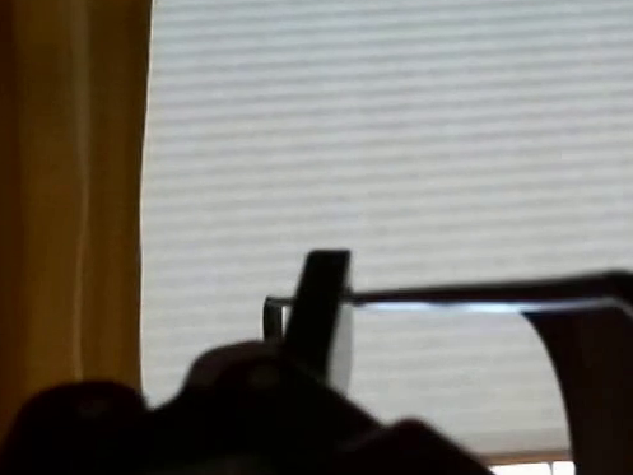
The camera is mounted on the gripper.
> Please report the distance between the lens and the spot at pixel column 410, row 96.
I'd say 47.0 in.
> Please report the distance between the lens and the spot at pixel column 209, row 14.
I'd say 48.2 in.
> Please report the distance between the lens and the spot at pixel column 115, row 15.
I'd say 45.0 in.
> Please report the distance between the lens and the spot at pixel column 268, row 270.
I'd say 47.6 in.
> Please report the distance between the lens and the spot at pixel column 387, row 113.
I'd say 47.1 in.
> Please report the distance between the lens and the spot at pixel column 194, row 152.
I'd say 48.0 in.
